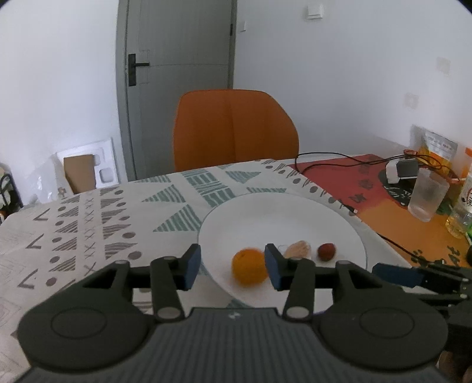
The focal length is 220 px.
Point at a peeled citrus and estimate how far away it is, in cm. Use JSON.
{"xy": [248, 265], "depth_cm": 22.2}
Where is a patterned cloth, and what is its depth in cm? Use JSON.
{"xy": [141, 221], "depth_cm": 31.6}
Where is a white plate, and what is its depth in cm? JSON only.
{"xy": [256, 220], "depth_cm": 31.2}
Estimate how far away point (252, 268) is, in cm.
22.0
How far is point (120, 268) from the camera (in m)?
0.09
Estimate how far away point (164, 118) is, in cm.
147.7
